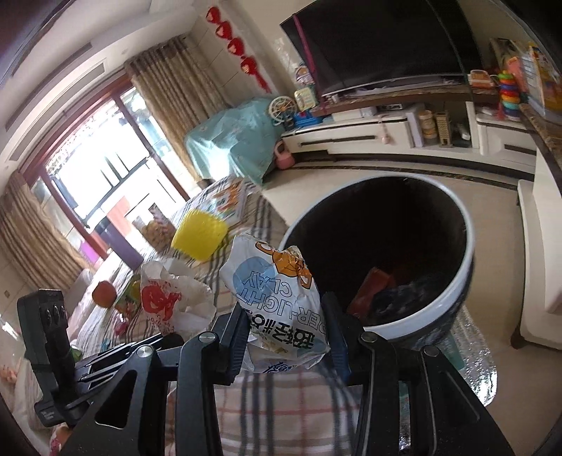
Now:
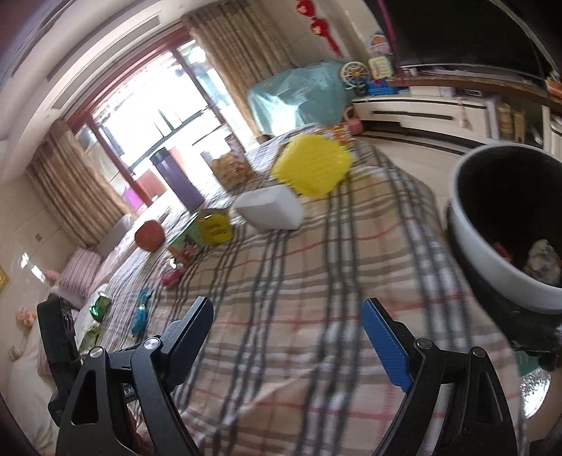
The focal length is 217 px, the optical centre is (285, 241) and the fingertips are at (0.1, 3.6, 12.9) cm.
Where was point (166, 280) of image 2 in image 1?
[117, 331]
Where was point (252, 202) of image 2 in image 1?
[152, 276]
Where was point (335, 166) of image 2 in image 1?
[211, 235]
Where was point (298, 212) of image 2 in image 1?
[186, 277]
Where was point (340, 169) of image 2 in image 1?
[215, 237]
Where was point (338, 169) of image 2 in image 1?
[213, 237]
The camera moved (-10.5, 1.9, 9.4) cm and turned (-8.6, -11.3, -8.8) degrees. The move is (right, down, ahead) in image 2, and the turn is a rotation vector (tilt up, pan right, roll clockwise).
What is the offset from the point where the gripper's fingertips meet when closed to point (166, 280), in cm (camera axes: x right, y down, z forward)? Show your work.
In image 1: (117, 331)
Lens distortion: too large to triangulate
Estimated depth ≈ 30.1 cm
Right of the camera ≈ -18.8 cm
Down from the camera ≈ 6.3 cm
From the fingertips = (right, down, depth) - fingertips = (-18.8, 6.3, 30.1) - (0.1, 3.6, 12.9) = (-18.9, 2.7, 17.2) cm
If I closed now, would that point be between the fingertips? no
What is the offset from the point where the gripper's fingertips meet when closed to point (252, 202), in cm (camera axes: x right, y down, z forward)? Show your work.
In image 1: (152, 276)
Lens distortion: too large to triangulate
Estimated depth ≈ 24.8 cm
Right of the camera = (x - centre x) * depth / focal length = (252 - 285) * 24.8 / 217 = -3.8 cm
Down from the camera = (y - centre y) * depth / focal length = (202 - 241) * 24.8 / 217 = -4.5 cm
From the fingertips = (right, down, depth) - fingertips = (-3.8, -4.5, 24.8) - (0.1, 3.6, 12.9) = (-3.9, -8.1, 11.9) cm
If I closed now, would that point be between the fingertips? no
